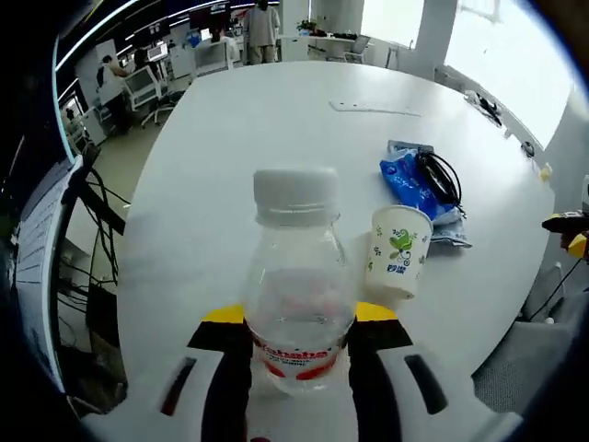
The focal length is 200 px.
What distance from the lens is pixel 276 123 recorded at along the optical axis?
1.182ft

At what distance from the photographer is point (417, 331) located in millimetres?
164

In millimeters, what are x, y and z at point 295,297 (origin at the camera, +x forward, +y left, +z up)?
(80, 2, -34)

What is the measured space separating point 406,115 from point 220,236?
0.540 m

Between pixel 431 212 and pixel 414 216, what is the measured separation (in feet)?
0.280

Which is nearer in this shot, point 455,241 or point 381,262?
point 381,262

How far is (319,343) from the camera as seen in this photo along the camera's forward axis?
7.5cm

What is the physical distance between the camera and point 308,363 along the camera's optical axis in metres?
0.077

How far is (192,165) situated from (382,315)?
1.134 feet

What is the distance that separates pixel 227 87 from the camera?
51.6cm

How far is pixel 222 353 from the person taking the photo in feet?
0.201

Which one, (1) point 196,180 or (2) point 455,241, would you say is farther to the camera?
(1) point 196,180

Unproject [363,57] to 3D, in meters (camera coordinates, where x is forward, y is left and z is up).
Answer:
(2.351, -1.105, 2.800)

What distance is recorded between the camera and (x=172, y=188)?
10.57 inches

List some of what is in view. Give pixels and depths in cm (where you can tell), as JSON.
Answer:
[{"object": "white counter", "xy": [248, 138], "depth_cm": 33.3}, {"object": "clear plastic water bottle", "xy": [296, 295]}, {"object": "blue plastic packet", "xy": [419, 184], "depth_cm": 24.2}, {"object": "white paper cup", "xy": [396, 250], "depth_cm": 15.9}, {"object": "thin white strip", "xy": [375, 110], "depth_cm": 42.1}, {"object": "coiled black cable", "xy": [442, 175]}]

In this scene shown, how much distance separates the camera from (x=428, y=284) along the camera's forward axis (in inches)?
7.63

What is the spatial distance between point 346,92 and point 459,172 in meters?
0.385

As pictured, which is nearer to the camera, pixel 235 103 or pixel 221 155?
pixel 221 155
